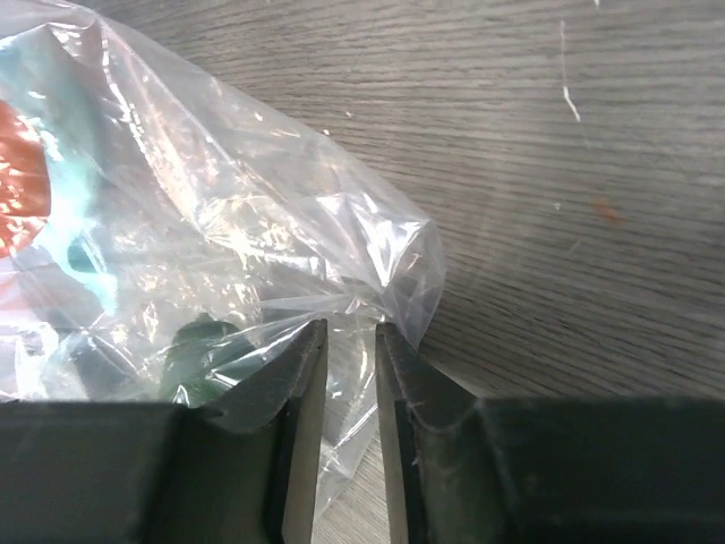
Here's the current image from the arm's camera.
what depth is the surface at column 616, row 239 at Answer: 0.096 m
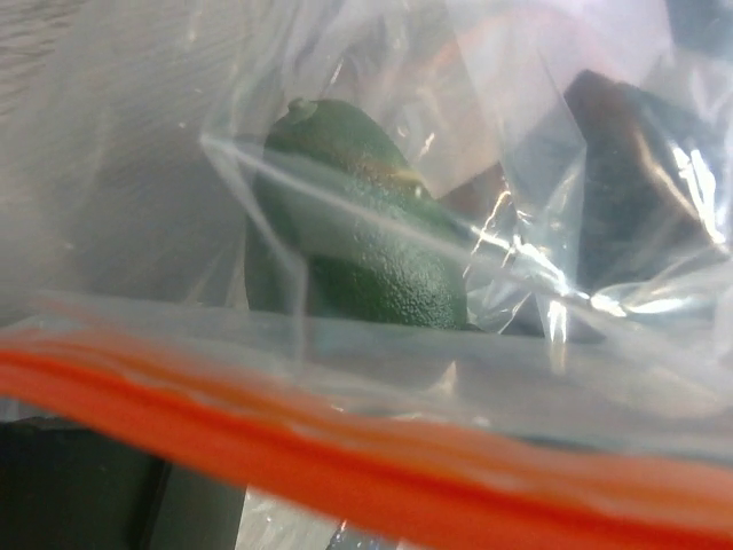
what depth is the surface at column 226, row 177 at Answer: 0.140 m
